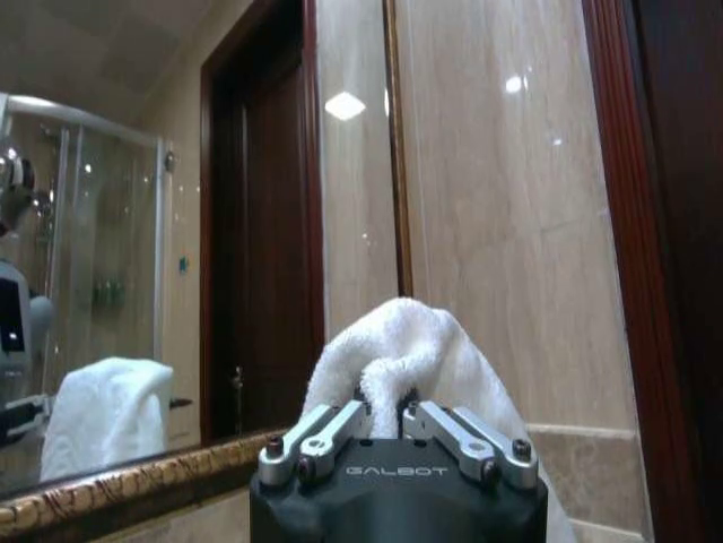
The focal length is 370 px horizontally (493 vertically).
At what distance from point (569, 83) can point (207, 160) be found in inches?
51.61

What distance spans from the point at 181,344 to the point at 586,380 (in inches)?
60.29

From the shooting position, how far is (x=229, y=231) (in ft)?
4.814

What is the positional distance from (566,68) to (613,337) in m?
0.394

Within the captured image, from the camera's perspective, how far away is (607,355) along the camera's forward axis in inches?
24.78

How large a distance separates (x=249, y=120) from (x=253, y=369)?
72.5 cm

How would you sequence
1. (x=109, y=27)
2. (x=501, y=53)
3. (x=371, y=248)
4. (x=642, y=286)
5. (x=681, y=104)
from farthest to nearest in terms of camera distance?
(x=109, y=27) > (x=371, y=248) > (x=501, y=53) > (x=681, y=104) > (x=642, y=286)

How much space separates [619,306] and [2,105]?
190.8cm

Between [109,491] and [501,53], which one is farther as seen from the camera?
[501,53]

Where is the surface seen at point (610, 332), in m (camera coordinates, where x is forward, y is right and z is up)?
(0.629, 0.418, -0.074)

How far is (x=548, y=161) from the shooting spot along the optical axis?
722 millimetres

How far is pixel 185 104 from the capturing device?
1694 mm

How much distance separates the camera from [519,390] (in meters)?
0.719

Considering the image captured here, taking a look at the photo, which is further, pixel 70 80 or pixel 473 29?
pixel 70 80

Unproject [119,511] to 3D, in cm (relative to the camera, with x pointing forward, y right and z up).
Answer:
(35.3, -24.1, -17.2)

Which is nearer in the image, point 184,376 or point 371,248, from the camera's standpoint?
point 371,248

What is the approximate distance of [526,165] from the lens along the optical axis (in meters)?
0.748

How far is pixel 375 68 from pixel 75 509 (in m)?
0.946

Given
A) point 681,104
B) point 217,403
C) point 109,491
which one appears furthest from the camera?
point 217,403

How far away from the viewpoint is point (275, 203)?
1291mm

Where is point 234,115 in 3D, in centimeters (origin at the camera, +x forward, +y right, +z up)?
(150.8, -54.7, 49.0)

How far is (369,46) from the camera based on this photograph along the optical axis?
1028 mm

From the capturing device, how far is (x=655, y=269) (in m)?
0.580
